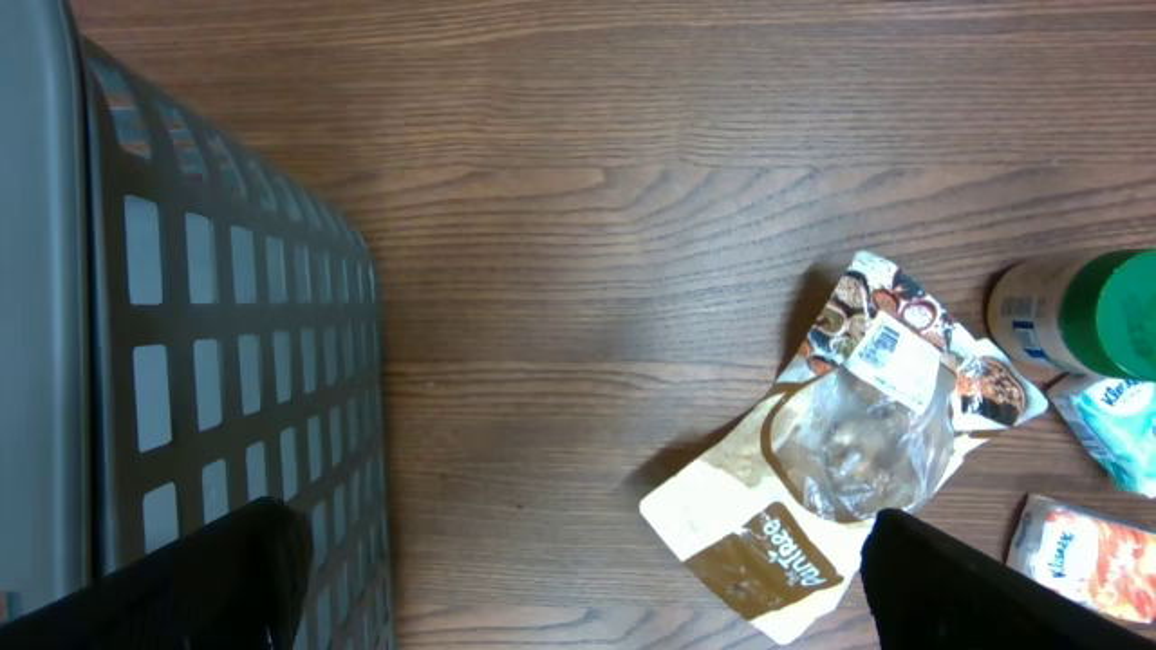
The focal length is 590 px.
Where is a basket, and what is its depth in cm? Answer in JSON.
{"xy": [215, 362], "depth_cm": 16.5}
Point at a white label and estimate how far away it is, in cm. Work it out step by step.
Pixel: (898, 354)
Edges: (864, 340), (934, 385)
Size in the image = sqrt((934 - 864)**2 + (385 - 340)**2) = 83 px
Real size ~ 4.8 cm
Distance from the camera = focal length * real size / size in the image = 590 * 4.8 / 83 = 34.1 cm
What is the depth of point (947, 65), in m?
0.359
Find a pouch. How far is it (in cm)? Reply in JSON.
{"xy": [849, 450], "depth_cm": 33.5}
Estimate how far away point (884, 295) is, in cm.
31.8
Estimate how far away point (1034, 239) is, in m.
0.361
